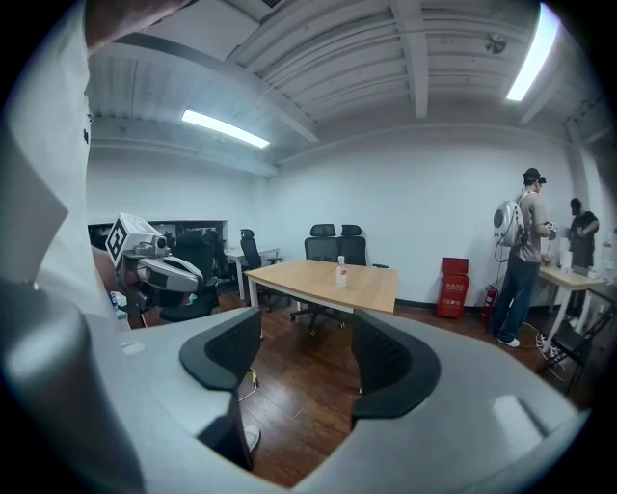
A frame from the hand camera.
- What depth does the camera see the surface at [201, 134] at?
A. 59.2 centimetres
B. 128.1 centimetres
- B
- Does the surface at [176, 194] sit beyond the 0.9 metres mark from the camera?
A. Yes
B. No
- A
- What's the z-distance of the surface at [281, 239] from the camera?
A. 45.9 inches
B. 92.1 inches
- B
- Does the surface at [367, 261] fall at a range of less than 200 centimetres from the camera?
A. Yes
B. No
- A
